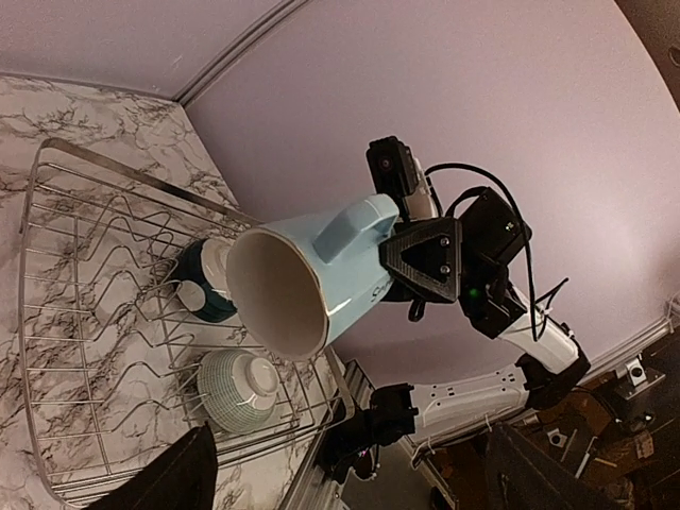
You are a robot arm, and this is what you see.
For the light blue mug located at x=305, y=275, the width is 3.8 inches.
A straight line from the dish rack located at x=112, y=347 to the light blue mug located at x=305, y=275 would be 10.9 inches long.
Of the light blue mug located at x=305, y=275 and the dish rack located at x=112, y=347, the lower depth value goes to the light blue mug.
